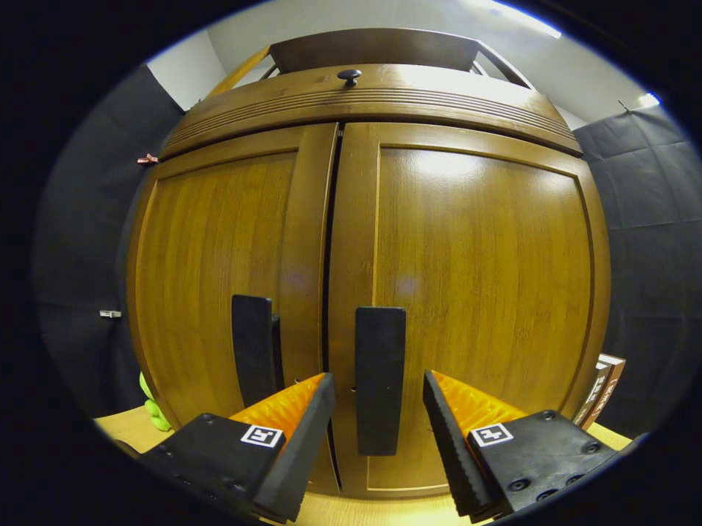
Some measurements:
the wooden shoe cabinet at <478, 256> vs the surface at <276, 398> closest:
surface at <276, 398>
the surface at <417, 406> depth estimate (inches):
6.1
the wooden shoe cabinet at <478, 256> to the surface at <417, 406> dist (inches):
5.9
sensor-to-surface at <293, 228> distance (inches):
7.3
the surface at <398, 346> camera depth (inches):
5.3
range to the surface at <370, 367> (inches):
5.3
